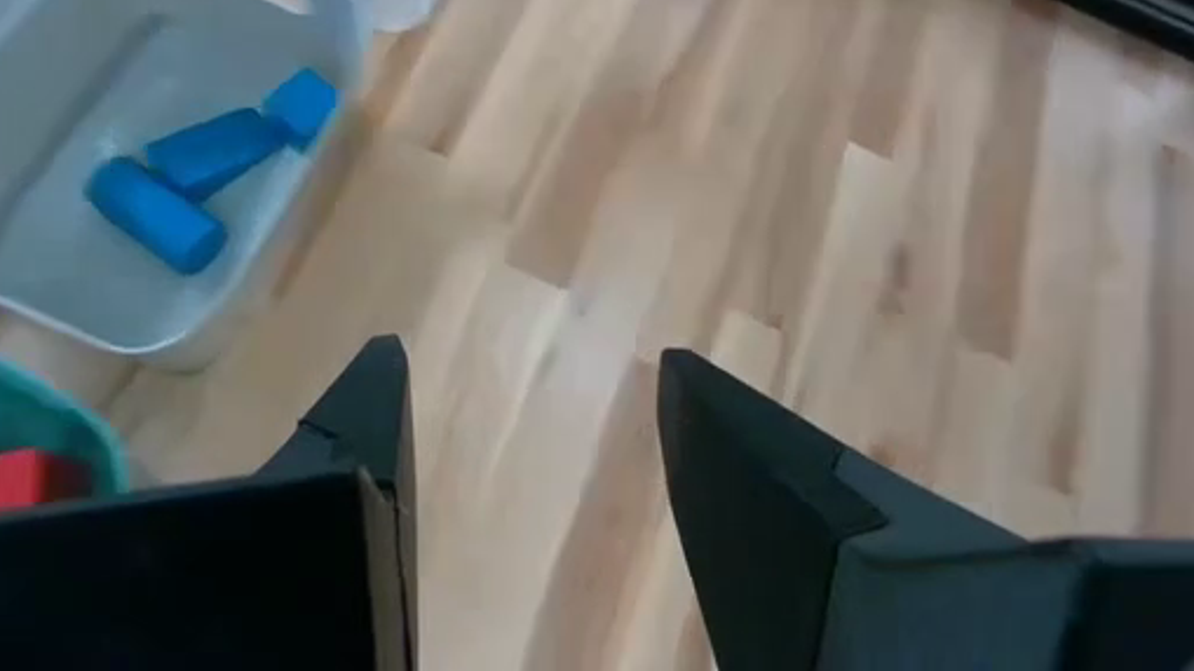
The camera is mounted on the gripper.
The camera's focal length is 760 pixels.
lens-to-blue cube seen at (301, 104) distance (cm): 38.7
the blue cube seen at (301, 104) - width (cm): 3.5
